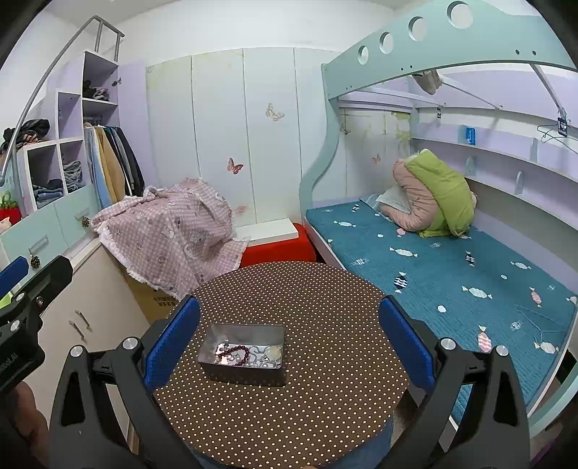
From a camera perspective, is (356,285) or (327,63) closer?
(356,285)

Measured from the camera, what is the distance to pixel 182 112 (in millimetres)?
1339

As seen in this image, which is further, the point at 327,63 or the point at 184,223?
the point at 327,63

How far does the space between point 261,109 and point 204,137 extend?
0.47m

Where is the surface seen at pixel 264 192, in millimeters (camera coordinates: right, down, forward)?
(-188, -342, 1743)

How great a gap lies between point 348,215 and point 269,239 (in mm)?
636

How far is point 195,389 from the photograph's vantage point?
1.009 ft

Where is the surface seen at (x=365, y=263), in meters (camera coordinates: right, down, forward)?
(0.398, 0.146, 1.112)

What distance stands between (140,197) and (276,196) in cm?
104.0

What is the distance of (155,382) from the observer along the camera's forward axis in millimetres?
56

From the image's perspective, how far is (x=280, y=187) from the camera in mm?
1757

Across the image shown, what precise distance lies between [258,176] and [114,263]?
1.20 meters

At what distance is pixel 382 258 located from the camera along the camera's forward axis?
1.12 m

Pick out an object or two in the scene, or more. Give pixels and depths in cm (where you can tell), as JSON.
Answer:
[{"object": "teal patterned mattress", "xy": [452, 274], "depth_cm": 89.8}, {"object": "table", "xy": [325, 397], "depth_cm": 28.9}, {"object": "bead bracelet", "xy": [240, 354]}]

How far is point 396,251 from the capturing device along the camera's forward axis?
116.4 centimetres

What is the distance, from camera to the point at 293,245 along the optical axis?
157.8 cm

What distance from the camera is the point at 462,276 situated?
86.3 centimetres

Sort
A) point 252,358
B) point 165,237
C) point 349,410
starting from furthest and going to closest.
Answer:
point 165,237, point 252,358, point 349,410
